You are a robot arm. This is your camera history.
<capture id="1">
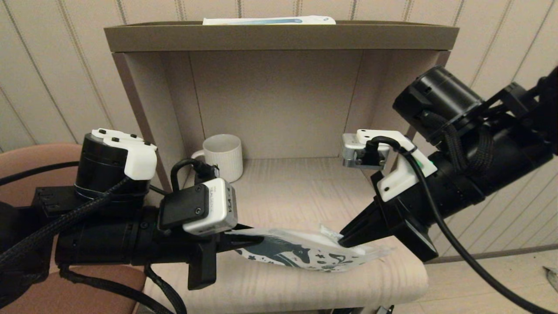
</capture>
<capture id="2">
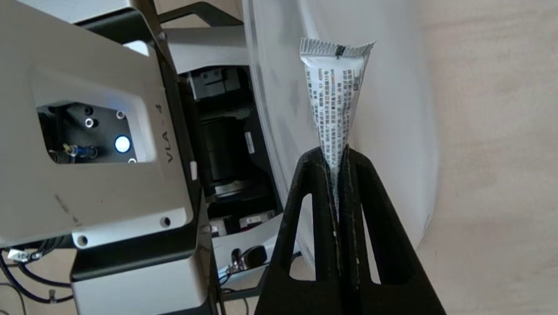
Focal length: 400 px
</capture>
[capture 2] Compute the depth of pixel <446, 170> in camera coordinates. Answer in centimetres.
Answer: 20.6 cm
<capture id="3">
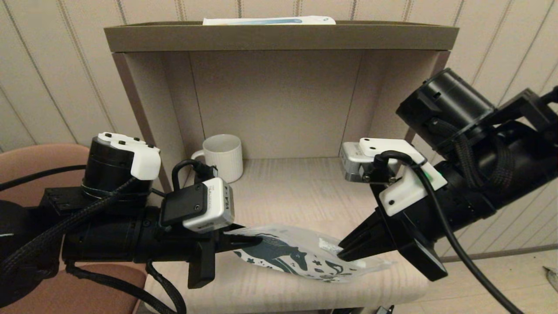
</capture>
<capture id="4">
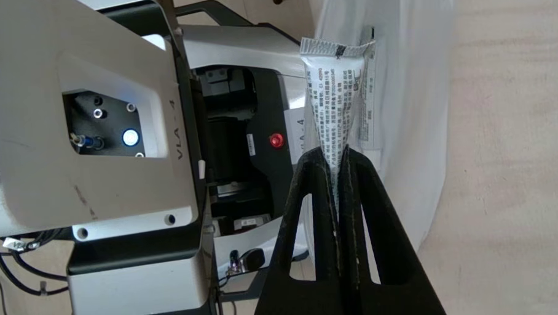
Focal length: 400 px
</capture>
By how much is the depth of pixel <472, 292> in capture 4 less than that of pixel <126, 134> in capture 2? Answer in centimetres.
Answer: 25.9 cm
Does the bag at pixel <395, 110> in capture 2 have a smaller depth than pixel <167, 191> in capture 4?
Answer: yes
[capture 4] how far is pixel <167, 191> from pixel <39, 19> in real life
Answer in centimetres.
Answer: 17.5 cm
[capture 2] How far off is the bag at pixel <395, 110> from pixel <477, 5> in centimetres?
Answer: 7.0 cm
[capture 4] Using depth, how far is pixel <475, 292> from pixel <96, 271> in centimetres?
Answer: 38.8 cm
